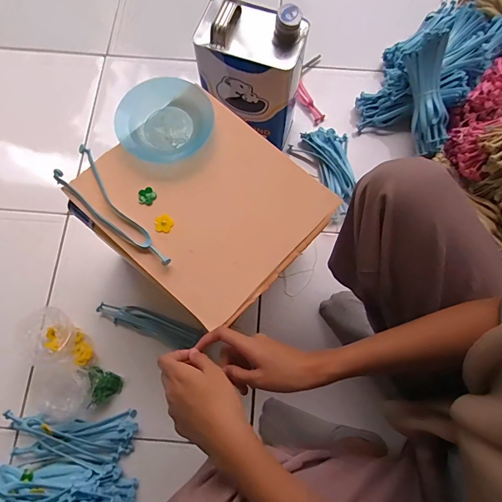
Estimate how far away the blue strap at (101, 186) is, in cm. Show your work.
Opposite edges: (79, 147), (166, 266)
True size ≈ 18.9 cm
Size in pixels = √((166 - 79)² + (266 - 147)²) = 147 px
Focal length ≈ 360 px
Distance = focal length · true size / size in pixels = 360 · 18.9 / 147 = 46.3 cm
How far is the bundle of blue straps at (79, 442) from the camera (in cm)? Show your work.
Opposite edges: (10, 426), (138, 425)
True size ≈ 21.2 cm
Size in pixels = √((138 - 10)² + (426 - 425)²) = 128 px
Distance = focal length · true size / size in pixels = 360 · 21.2 / 128 = 59.6 cm
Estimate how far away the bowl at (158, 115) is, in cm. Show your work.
Opposite edges: (114, 120), (214, 120)
True size ≈ 13.7 cm
Size in pixels = 214 - 114 = 100 px
Distance = focal length · true size / size in pixels = 360 · 13.7 / 100 = 49.3 cm
